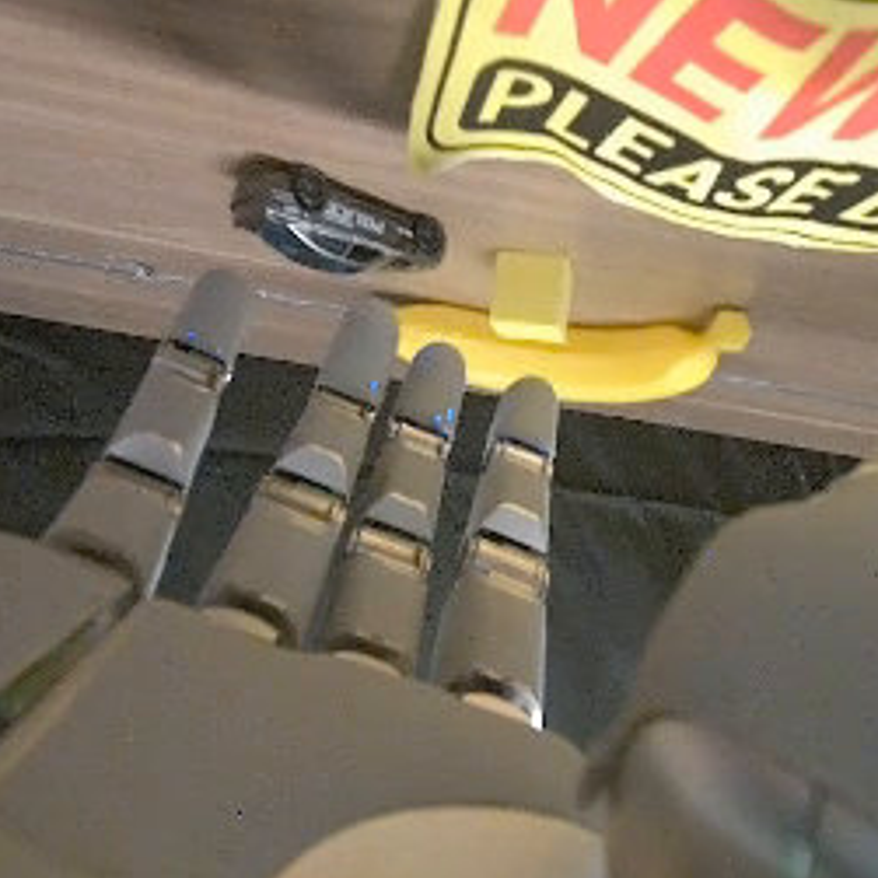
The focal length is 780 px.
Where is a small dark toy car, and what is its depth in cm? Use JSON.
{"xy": [337, 208], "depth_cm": 24.3}
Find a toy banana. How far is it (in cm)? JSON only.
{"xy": [652, 351], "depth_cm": 35.8}
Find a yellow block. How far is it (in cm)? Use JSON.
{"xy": [526, 295], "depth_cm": 29.1}
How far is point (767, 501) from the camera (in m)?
0.75
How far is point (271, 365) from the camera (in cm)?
68.5
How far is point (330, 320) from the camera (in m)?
0.47
